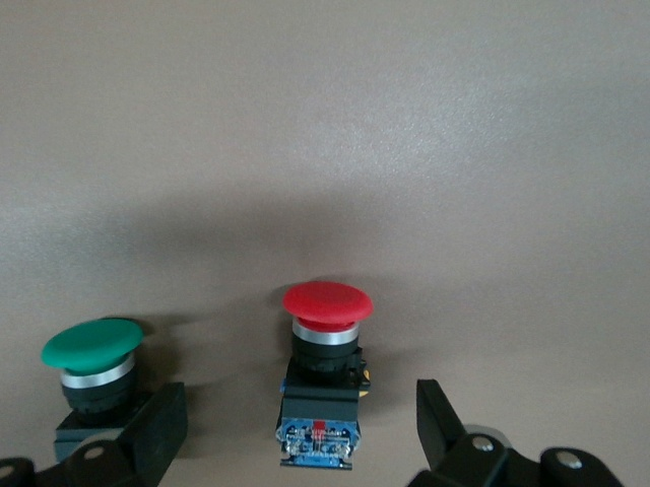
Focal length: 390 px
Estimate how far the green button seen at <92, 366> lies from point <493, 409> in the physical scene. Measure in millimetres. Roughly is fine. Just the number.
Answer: 191
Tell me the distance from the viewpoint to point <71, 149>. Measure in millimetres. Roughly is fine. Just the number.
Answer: 178
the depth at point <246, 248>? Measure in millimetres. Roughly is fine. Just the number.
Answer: 187
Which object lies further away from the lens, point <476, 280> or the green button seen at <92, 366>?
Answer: point <476, 280>
